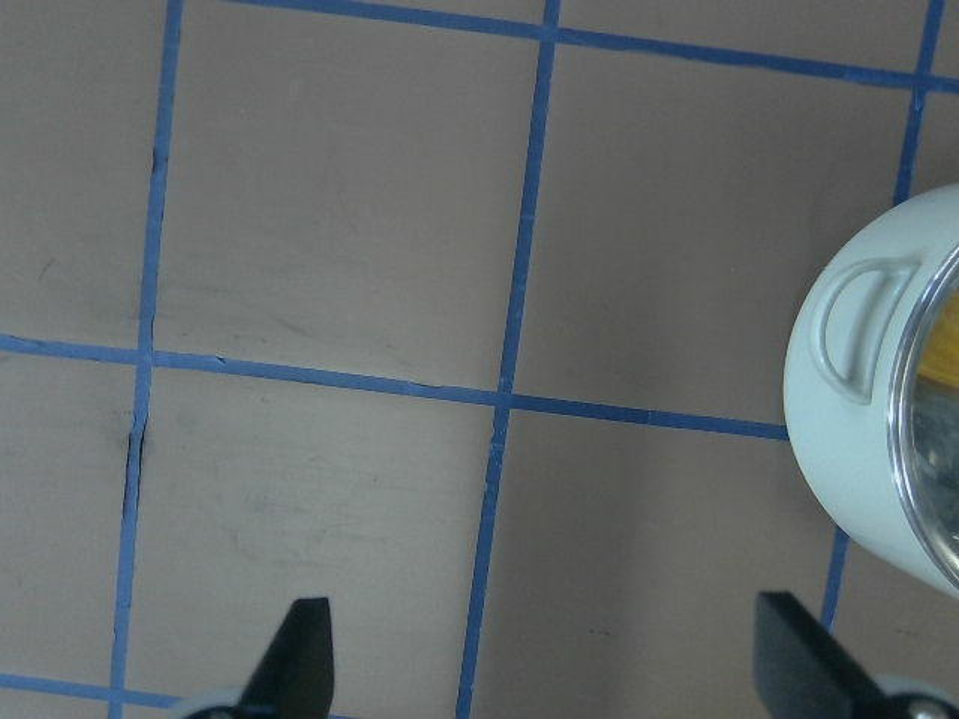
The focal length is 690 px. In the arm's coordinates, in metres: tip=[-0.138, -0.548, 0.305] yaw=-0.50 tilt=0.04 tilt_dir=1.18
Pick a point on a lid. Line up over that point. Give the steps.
Lid: pixel (920, 351)
Where the gripper would land: (504, 416)
Offset right in the picture: about 0.200 m
Offset up in the picture: about 0.050 m
Picture right, in the arm's axes = (cos(yaw), sin(yaw)) = (cos(-0.50), sin(-0.50)) = (0.878, -0.479)
Picture up, in the arm's axes = (-sin(yaw), cos(yaw)) = (0.479, 0.878)
Move = offset right * picture right + offset up * picture up = 0.200 * (0.878, -0.479) + 0.050 * (0.479, 0.878) = (0.200, -0.052) m
Target = tip + move = (-0.138, -0.548) + (0.200, -0.052) = (0.062, -0.600) m
Distance to move = sqrt(0.200^2 + (-0.052)^2) = 0.207 m
Lined up to begin with (within 0.02 m)? 0.207 >= 0.02, so no
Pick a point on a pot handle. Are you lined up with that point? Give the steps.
Pot handle: pixel (896, 270)
Where the gripper would land: (504, 416)
Offset right in the picture: about 0.198 m
Offset up in the picture: about 0.090 m
Picture right, in the arm's axes = (cos(yaw), sin(yaw)) = (cos(-0.50), sin(-0.50)) = (0.878, -0.479)
Picture up, in the arm's axes = (-sin(yaw), cos(yaw)) = (0.479, 0.878)
Move = offset right * picture right + offset up * picture up = 0.198 * (0.878, -0.479) + 0.090 * (0.479, 0.878) = (0.217, -0.016) m
Target = tip + move = (-0.138, -0.548) + (0.217, -0.016) = (0.079, -0.564) m
Distance to move = sqrt(0.217^2 + (-0.016)^2) = 0.218 m
Lined up (within 0.02 m)? 0.218 >= 0.02, so no
